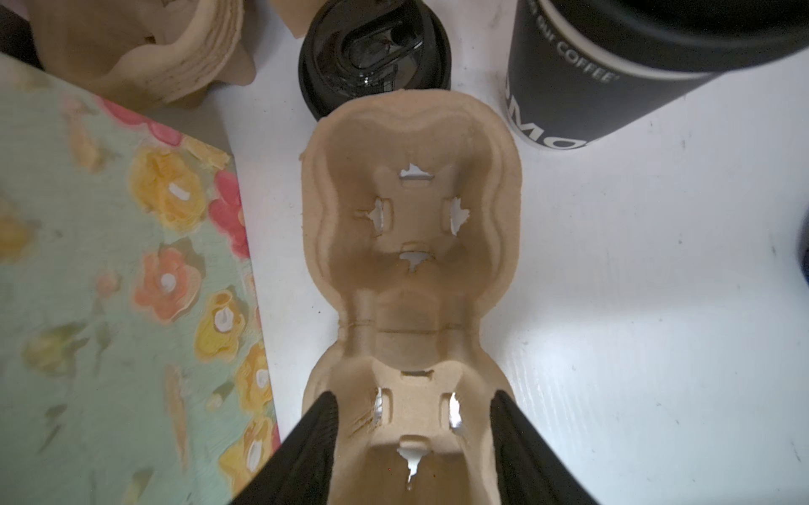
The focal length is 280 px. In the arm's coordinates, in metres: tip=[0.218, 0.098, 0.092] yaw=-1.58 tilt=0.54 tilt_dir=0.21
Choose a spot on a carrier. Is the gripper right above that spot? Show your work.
Carrier: pixel (411, 218)
Spot straight below the gripper: (427, 344)
Error right in the image ≈ -0.009 m
Error up in the image ≈ 0.073 m
Image right, in the arm's axes = (cos(yaw), sin(yaw)) = (cos(-1.58), sin(-1.58)) = (-0.009, -1.000)
Image up, in the arm's axes = (-sin(yaw), cos(yaw)) = (1.000, -0.009)
Move = error right * image right + error up * image up = -0.009 * (-0.009, -1.000) + 0.073 * (1.000, -0.009) = (0.073, 0.008) m
Target = tip + move = (0.218, 0.098) + (0.073, 0.008) = (0.291, 0.106) m
Distance to move = sqrt(0.073^2 + 0.008^2) = 0.073 m
Lined up (within 0.02 m)? 0.073 >= 0.02, so no
